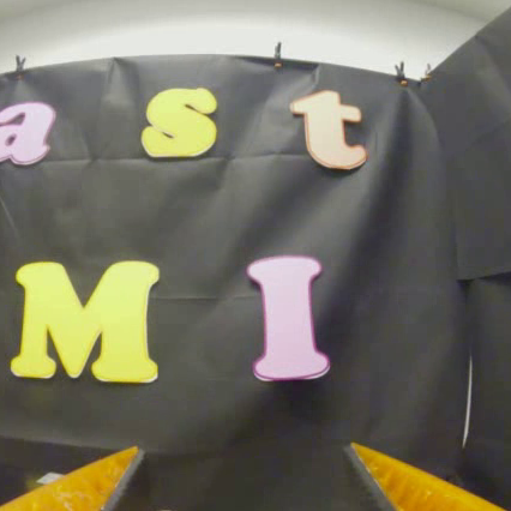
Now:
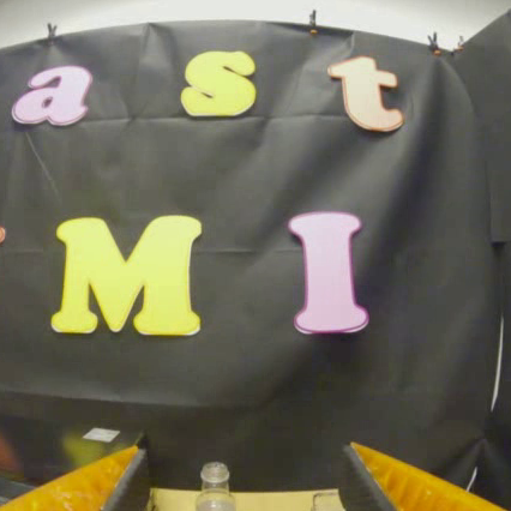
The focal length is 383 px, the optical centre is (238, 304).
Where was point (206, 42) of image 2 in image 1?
[170, 78]
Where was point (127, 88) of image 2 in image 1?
[89, 126]
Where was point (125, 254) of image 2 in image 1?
[83, 300]
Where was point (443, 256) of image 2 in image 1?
[407, 296]
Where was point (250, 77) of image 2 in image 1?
[211, 115]
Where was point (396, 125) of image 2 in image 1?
[359, 162]
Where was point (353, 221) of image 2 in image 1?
[313, 265]
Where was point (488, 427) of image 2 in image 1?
[460, 466]
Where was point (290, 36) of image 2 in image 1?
[254, 71]
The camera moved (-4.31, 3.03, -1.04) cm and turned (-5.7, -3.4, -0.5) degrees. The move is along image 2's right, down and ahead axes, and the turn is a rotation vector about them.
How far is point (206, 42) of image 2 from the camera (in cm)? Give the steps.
Match in image 1: (170, 78)
Lens distortion: too large to triangulate
Depth ~ 84.7 cm
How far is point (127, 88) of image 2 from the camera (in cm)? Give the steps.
Match in image 1: (89, 126)
Lens distortion: too large to triangulate
Depth ~ 84.5 cm
